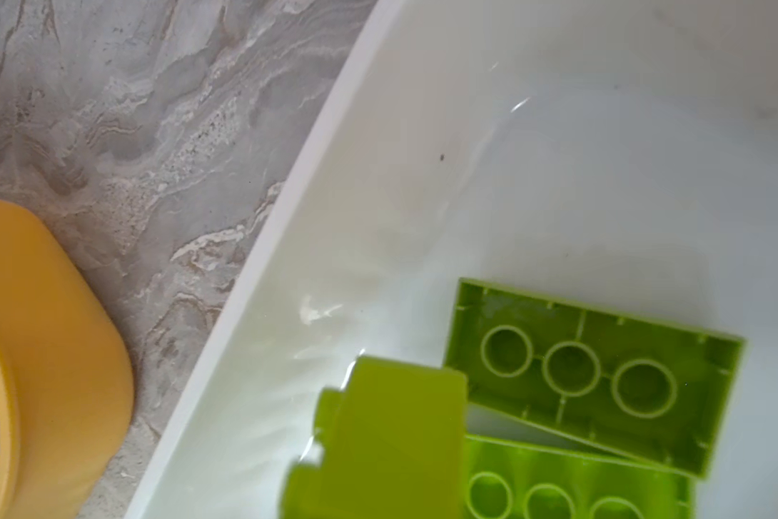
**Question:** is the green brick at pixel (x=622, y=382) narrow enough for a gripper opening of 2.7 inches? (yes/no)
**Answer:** Yes

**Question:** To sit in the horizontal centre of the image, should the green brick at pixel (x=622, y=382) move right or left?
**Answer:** Left

